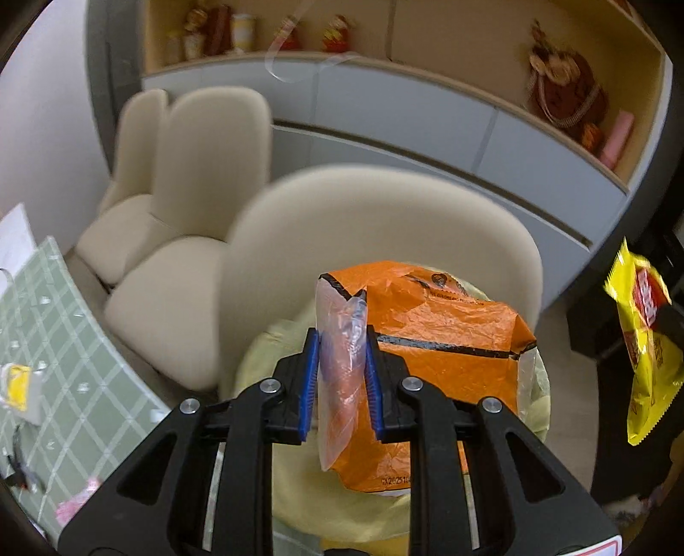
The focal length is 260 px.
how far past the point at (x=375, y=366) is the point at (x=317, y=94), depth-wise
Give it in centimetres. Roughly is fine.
45 centimeters
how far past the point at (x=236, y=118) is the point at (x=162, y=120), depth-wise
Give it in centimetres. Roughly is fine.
14 centimeters
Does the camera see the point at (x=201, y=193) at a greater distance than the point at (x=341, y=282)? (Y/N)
Y
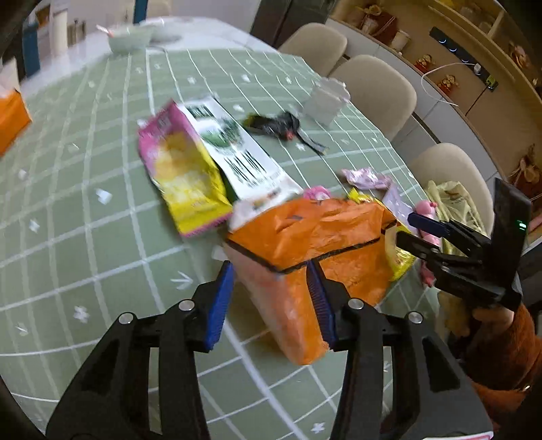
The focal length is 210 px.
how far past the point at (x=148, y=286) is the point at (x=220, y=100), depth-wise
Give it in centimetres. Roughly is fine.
13 centimeters
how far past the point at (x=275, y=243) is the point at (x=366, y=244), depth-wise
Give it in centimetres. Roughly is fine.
3 centimeters
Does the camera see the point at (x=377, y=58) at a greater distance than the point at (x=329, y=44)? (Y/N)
N
